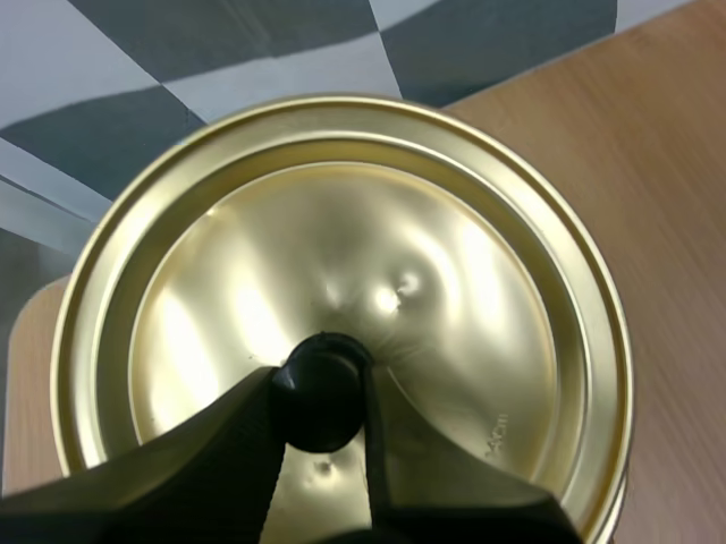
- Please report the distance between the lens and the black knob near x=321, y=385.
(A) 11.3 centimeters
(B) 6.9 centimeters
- (A)
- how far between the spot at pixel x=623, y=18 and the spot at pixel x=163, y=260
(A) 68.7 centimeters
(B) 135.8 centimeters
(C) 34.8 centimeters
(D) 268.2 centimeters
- (C)
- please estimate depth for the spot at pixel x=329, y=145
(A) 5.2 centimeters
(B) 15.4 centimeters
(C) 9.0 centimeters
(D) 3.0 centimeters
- (B)
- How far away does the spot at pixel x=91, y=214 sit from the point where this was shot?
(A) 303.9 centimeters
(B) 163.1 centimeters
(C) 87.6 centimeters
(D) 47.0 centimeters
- (D)
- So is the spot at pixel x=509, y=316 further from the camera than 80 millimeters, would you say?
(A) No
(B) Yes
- (B)
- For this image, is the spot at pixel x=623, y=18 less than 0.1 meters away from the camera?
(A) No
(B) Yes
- (A)
